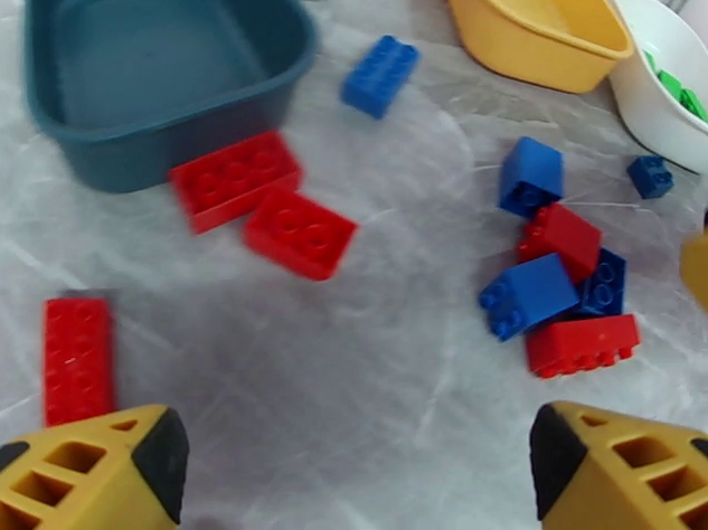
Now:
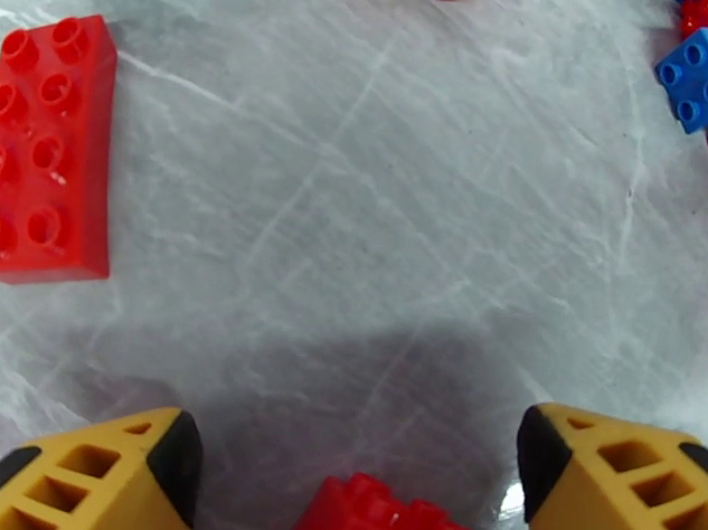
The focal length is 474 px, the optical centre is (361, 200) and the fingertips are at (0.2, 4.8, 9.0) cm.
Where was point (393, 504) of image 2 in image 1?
out of view
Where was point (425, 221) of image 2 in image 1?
[284, 420]
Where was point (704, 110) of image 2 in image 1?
[508, 329]
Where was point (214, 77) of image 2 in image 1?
[167, 333]
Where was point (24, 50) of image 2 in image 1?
[62, 316]
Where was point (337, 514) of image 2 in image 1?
out of view
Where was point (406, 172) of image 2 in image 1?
[274, 393]
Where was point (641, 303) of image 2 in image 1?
[436, 465]
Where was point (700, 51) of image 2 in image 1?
[503, 288]
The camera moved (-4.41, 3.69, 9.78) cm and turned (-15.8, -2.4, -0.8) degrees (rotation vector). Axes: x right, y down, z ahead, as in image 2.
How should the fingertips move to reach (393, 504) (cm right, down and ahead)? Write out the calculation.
In image 1: out of view, so can't triangulate
Depth by eye ≈ 7.5 cm
Right of the camera ≈ 0.6 cm
Down from the camera ≈ 5.8 cm
From the fingertips = (right, down, depth) - fingertips = (0.6, 5.8, 7.5) - (0.2, 4.8, 9.0) = (0.4, 1.0, -1.5) cm
Between the fingers? yes
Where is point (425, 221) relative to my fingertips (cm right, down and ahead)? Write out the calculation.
In image 1: (284, 420)
Lens distortion: too large to triangulate
Depth by eye ≈ 11.9 cm
Right of the camera = (x - centre x) · depth / focal length = (425 - 361) · 11.9 / 474 = 1.6 cm
Down from the camera = (y - centre y) · depth / focal length = (221 - 200) · 11.9 / 474 = 0.5 cm
From the fingertips = (right, down, depth) - fingertips = (1.6, 0.5, 11.9) - (0.2, 4.8, 9.0) = (1.4, -4.3, 2.9) cm
Between the fingers? no
